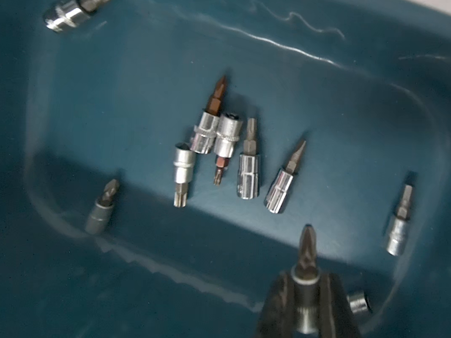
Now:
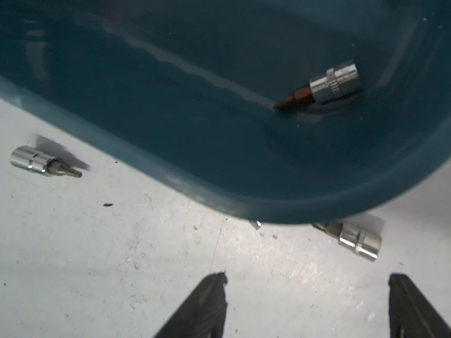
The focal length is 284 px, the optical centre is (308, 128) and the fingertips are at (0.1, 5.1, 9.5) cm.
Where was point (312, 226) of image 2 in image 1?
out of view
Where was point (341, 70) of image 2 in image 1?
[355, 302]
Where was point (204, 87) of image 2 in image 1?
[244, 312]
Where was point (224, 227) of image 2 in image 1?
out of view
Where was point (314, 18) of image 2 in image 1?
[330, 258]
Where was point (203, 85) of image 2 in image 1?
[243, 311]
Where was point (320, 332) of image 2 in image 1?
out of view
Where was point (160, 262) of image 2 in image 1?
out of view
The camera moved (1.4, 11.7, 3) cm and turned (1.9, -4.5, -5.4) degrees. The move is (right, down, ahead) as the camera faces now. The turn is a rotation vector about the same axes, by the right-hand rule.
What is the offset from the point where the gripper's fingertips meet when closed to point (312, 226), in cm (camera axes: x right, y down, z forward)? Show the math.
In image 1: out of view, so can't triangulate
Depth by eye ≈ 13.0 cm
Right of the camera ≈ 0.2 cm
Down from the camera ≈ 4.2 cm
Offset = (right, down, depth) − fingertips = (0.2, 4.2, 13.0) − (0.1, 5.1, 9.5) = (0.1, -0.9, 3.5) cm
Is that point where the fingertips would close? no
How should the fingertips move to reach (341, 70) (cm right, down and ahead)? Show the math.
In image 1: (355, 302)
Lens distortion: small
With the camera's turn undone = (355, 302) rotated by (-1.9, 4.5, 5.4) degrees = (362, 323)
Disparity in y = 323 − 70 = 253 px
Pixels from centre = 323 − 128 = 195 px
Depth = (focal length × move down − pixels from centre × move ahead) ÷ disparity = (284 × 11.7 − 195 × 3) ÷ 253 = (3322.8 − 585) ÷ 253 = 2737.8 ÷ 253 = 10.8 cm
Right of the camera ≈ 1.3 cm
Down from the camera ≈ -2.0 cm
Offset = (right, down, depth) − fingertips = (1.3, -2.0, 10.8) − (0.1, 5.1, 9.5) = (1.2, -7.1, 1.3) cm
Is that point where the fingertips would close? no
